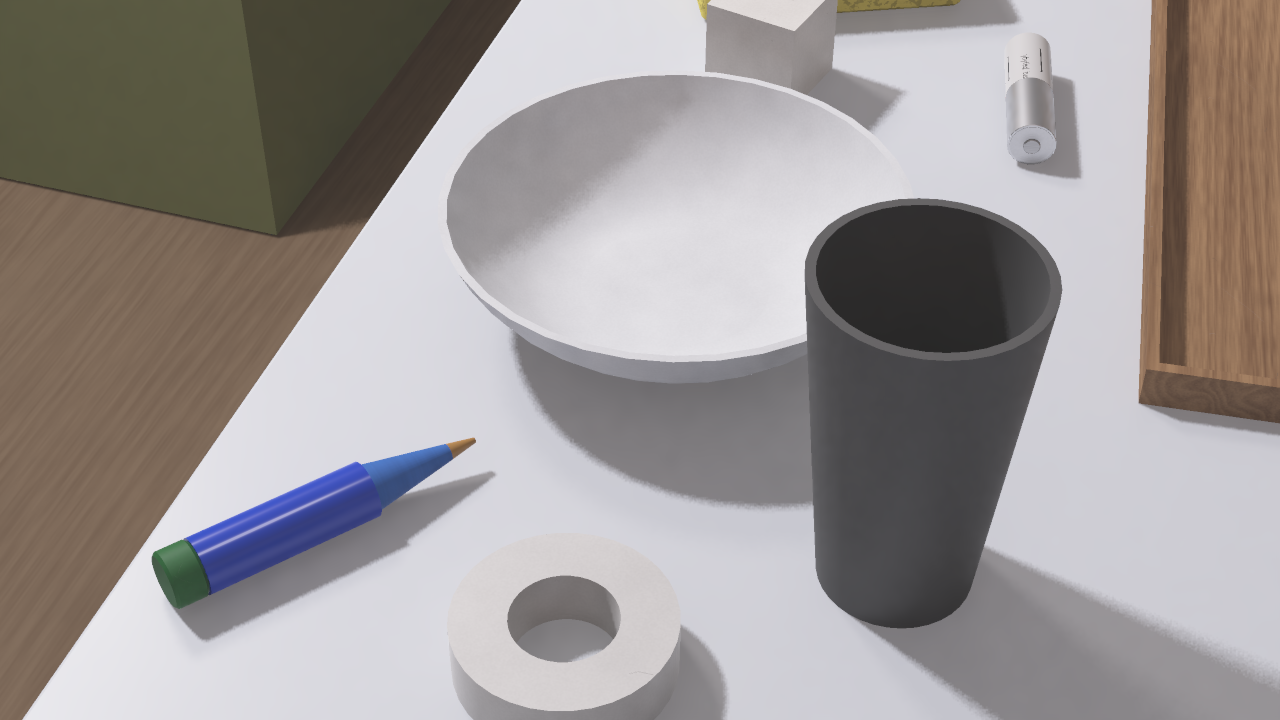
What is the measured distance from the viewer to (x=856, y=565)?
560mm

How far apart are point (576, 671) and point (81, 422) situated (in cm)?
131.0

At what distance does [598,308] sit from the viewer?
67.5cm

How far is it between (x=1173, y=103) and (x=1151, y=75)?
17 mm

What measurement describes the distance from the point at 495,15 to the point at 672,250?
161.6 cm

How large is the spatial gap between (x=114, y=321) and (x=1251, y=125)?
1.322 metres

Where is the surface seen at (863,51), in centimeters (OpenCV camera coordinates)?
(9.2, -12.6, 80.4)

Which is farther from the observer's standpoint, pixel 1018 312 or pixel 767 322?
pixel 767 322

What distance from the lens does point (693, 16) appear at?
82.3 cm

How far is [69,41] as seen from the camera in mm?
1870

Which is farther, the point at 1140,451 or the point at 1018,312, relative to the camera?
the point at 1140,451

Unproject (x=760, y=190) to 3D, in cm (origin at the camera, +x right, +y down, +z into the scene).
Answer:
(4.4, -6.2, 71.4)

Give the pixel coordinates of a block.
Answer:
[772, 40]

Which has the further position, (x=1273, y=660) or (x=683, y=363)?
(x=683, y=363)

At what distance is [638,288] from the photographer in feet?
2.242

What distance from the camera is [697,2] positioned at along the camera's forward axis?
0.832 m

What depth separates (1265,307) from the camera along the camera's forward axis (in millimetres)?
678

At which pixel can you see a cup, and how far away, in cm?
(916, 411), 50.5 cm

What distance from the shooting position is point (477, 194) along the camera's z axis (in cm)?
68.3
